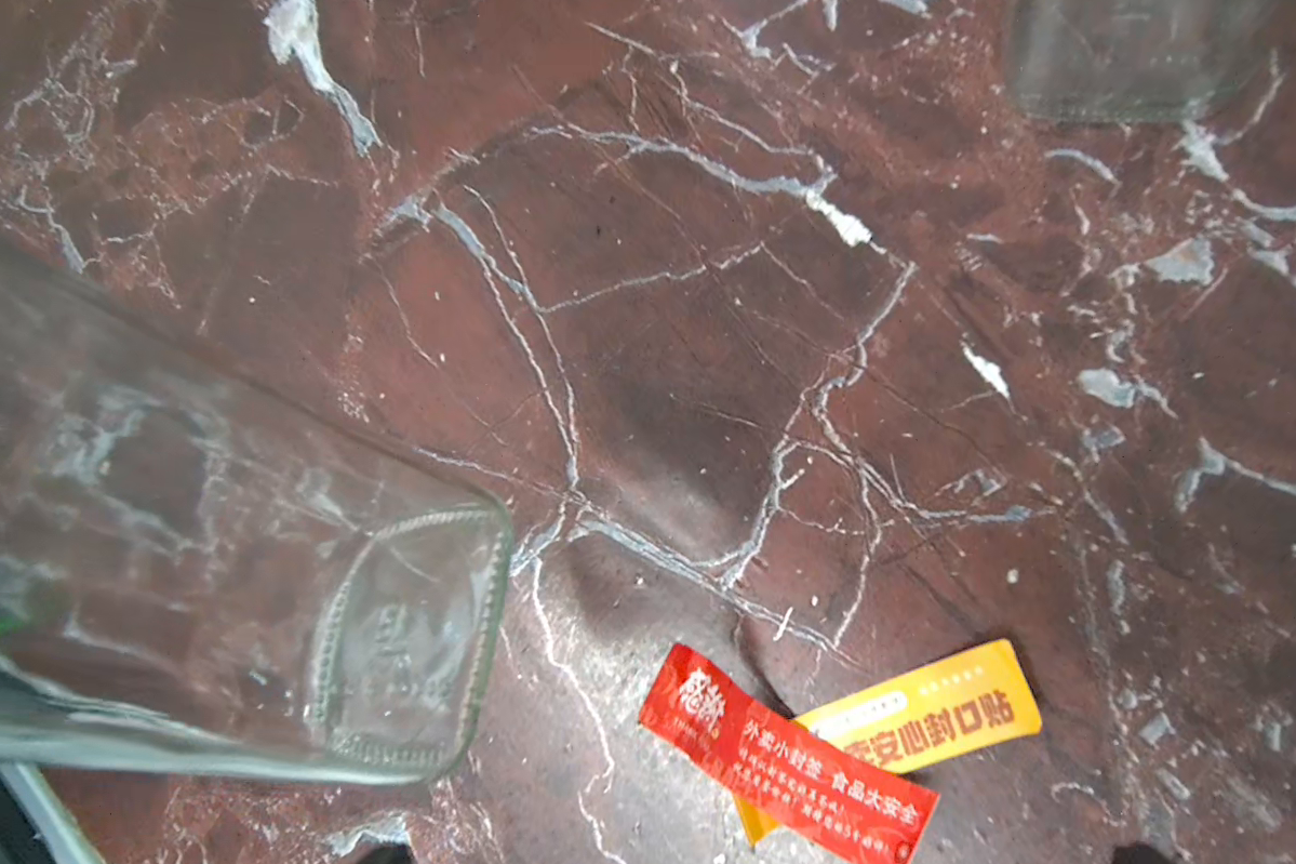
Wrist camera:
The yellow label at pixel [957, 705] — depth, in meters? 0.179 meters.
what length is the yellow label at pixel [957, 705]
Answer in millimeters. 49 millimeters.
